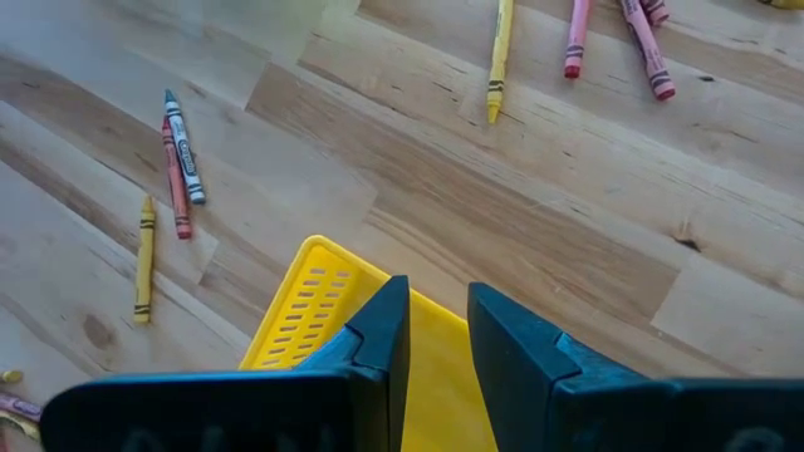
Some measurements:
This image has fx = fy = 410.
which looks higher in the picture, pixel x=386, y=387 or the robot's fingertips In the picture, the robot's fingertips appear higher than pixel x=386, y=387.
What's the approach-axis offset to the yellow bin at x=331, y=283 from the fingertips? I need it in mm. 113 millimeters more.
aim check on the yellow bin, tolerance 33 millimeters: Nope.
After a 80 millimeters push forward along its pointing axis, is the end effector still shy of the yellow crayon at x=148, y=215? Yep.
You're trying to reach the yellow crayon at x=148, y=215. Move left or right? The answer is left.
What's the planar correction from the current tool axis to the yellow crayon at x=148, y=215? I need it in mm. The gripper should go 202 millimeters left and 41 millimeters down.
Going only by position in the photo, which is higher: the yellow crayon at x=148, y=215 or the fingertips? The yellow crayon at x=148, y=215 is higher in the photo.
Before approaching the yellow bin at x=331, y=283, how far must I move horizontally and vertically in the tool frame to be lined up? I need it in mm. Aligning the claw with the yellow bin at x=331, y=283 in the gripper's own frame takes 56 millimeters left and 58 millimeters down.
